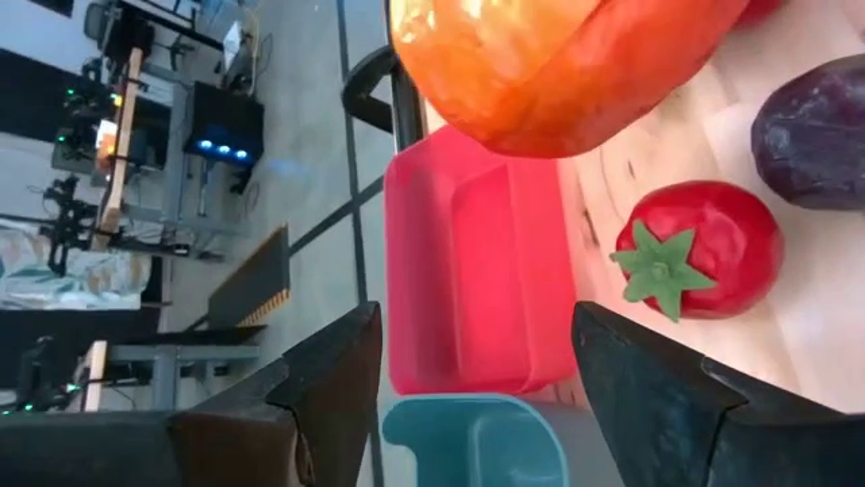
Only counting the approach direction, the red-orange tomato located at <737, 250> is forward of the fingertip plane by 0.070 m.
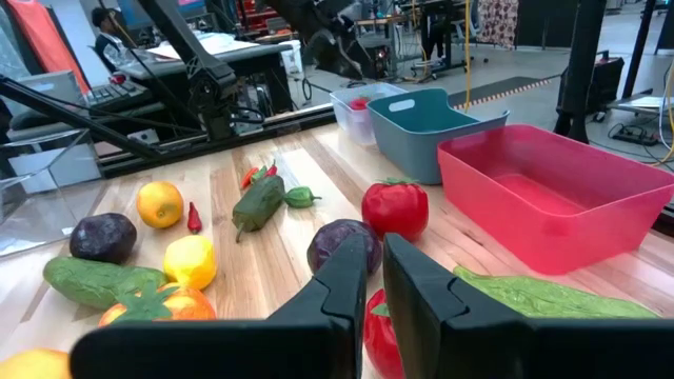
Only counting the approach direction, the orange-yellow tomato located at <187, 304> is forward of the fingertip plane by 0.103 m.
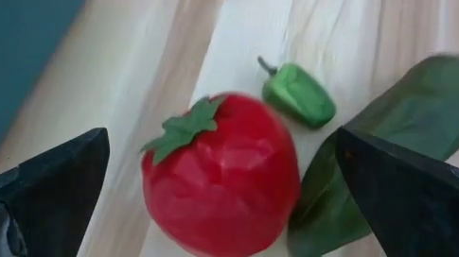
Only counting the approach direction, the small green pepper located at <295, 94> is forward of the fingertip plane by 0.051 m.
